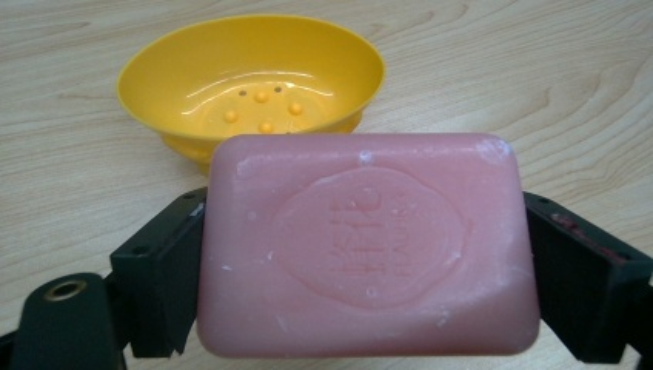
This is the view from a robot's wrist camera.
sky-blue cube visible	N
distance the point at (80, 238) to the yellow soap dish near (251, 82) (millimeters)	126
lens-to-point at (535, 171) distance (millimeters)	222
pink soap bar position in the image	(368, 244)
